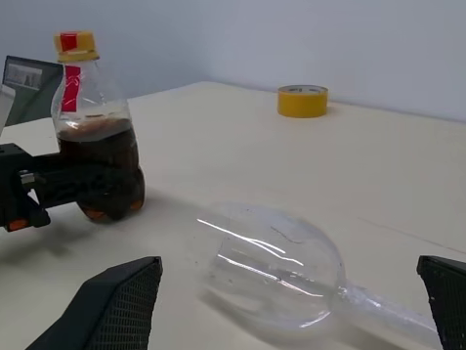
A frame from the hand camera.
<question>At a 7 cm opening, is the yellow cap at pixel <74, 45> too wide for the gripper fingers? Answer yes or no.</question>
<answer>No</answer>
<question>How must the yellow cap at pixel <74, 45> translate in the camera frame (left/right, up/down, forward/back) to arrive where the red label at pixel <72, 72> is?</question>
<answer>0.8 cm to the left / 1.6 cm down / 1.4 cm forward</answer>
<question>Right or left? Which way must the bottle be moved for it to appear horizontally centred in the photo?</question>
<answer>Right</answer>
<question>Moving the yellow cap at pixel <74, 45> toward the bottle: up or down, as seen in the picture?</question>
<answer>Down</answer>
